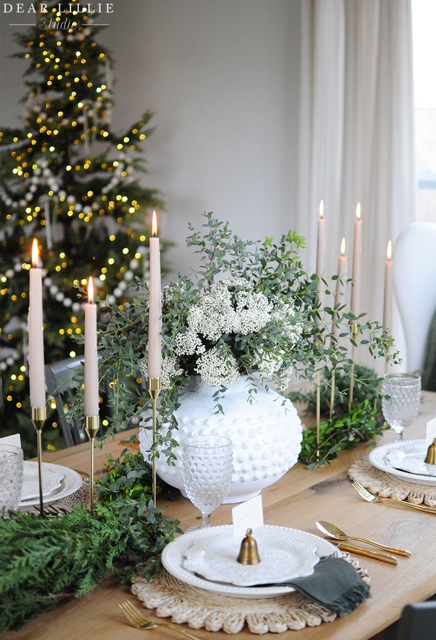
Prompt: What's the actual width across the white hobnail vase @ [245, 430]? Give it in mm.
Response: 295

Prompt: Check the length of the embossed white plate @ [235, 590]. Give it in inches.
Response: 11.2

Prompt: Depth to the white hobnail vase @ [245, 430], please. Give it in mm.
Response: 1947

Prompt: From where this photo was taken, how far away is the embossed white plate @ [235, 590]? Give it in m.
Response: 1.632

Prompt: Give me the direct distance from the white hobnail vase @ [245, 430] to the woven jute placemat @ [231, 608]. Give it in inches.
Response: 16.0

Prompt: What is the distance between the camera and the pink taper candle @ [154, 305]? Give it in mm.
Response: 1783

